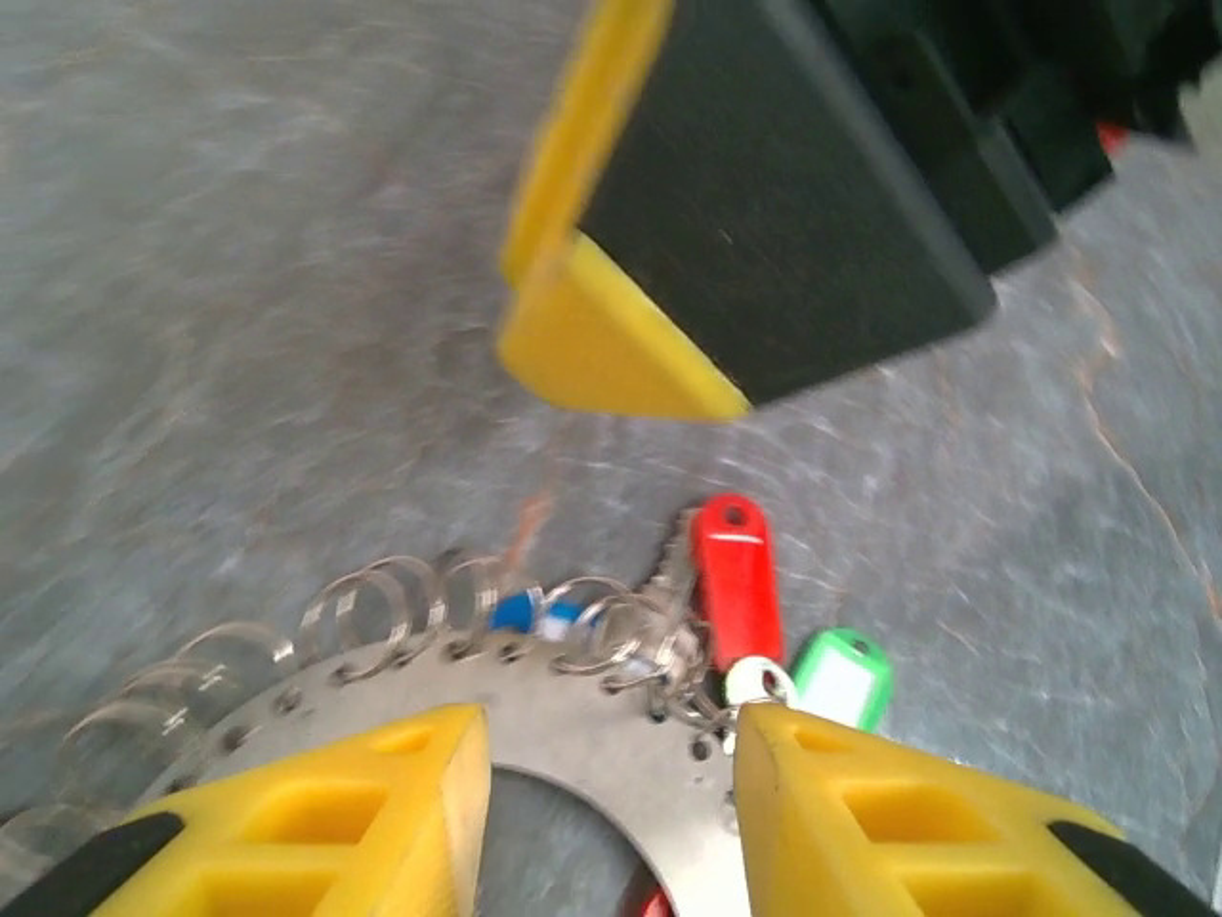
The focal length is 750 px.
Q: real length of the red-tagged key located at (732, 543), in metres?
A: About 0.041 m
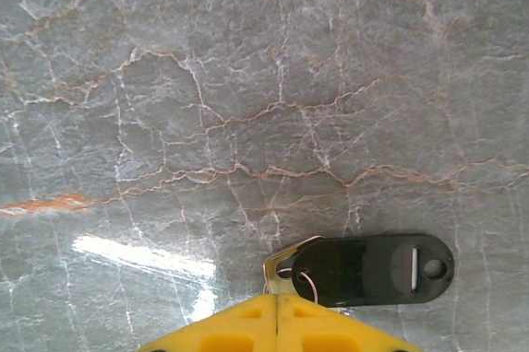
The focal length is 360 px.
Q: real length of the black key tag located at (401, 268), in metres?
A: About 0.049 m
